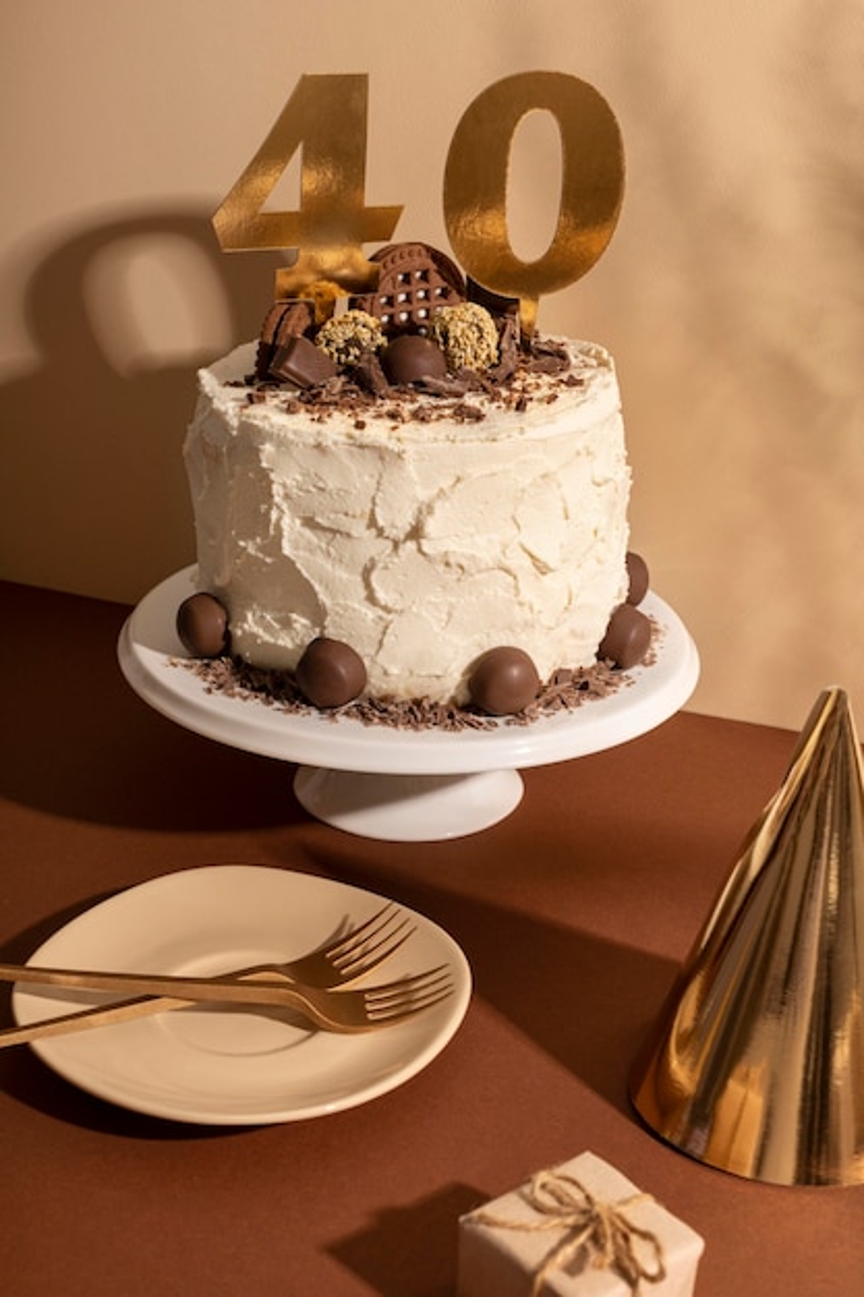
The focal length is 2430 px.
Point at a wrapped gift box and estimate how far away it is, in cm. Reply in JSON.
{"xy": [577, 1240], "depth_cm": 82.7}
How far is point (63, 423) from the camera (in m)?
1.38
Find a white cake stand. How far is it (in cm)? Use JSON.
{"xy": [400, 759], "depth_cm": 101.5}
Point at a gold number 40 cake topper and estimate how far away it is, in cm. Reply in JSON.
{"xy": [467, 189], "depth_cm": 112.6}
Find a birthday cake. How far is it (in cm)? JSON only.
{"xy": [411, 498], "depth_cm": 102.4}
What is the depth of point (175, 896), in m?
1.02
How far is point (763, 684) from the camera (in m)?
1.26
